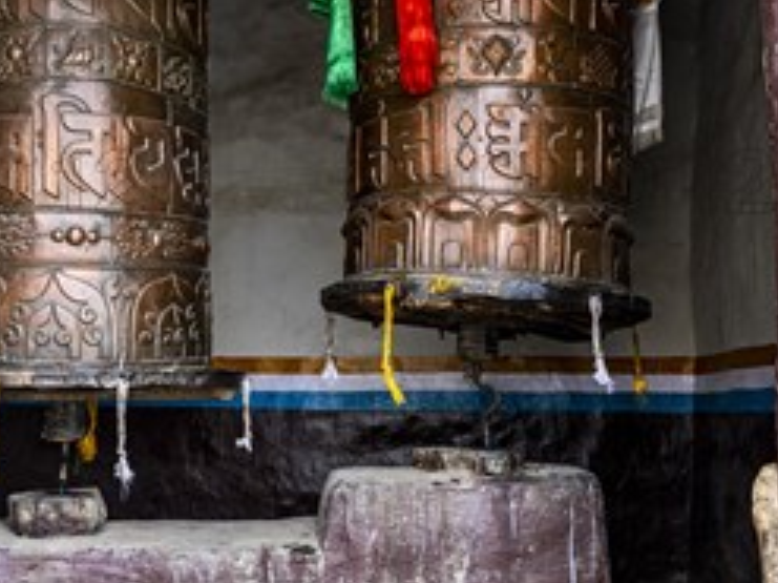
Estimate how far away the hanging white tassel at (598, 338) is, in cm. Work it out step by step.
Opposite edges: (591, 294), (605, 392)
True size ≈ 31.5 cm
Size in pixels = √((605 - 591)² + (392 - 294)²) = 99 px
Focal length ≈ 1430 px
Distance = focal length × true size / size in pixels = 1430 × 31.5 / 99 = 455.0 cm
